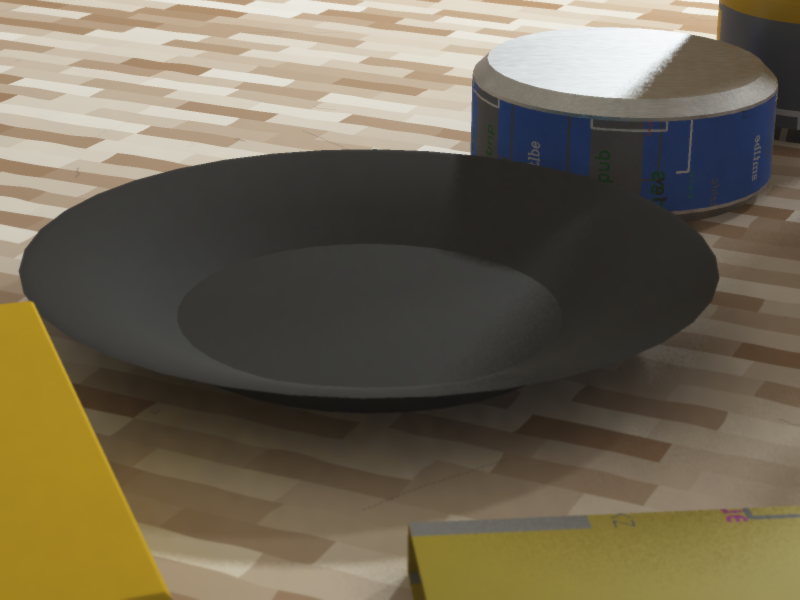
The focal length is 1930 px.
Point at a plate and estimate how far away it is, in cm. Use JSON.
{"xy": [369, 276], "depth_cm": 46.9}
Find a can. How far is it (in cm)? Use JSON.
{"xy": [632, 113], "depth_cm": 50.3}
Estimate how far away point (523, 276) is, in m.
0.47
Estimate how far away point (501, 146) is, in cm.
52.5
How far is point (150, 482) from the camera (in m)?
0.38
